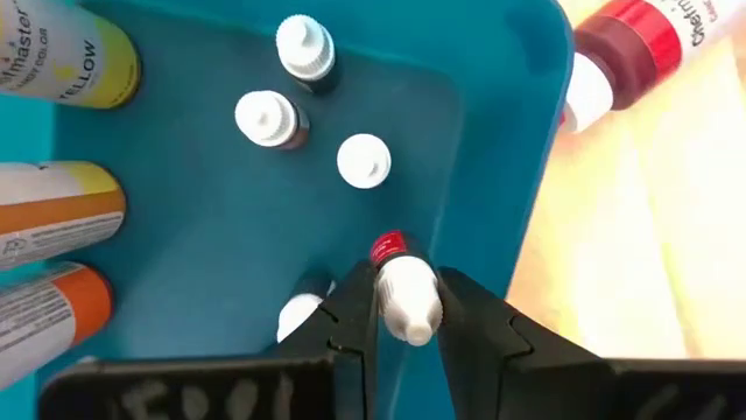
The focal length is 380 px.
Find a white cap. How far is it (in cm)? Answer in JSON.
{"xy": [364, 156], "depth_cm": 12.2}
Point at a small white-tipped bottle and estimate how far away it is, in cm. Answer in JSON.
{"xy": [410, 307], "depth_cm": 9.1}
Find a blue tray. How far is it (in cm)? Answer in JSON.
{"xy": [247, 214], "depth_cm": 16.3}
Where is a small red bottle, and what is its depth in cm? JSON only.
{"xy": [641, 35], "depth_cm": 12.2}
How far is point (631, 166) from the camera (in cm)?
16.3
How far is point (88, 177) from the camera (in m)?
0.14
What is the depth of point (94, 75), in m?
0.13
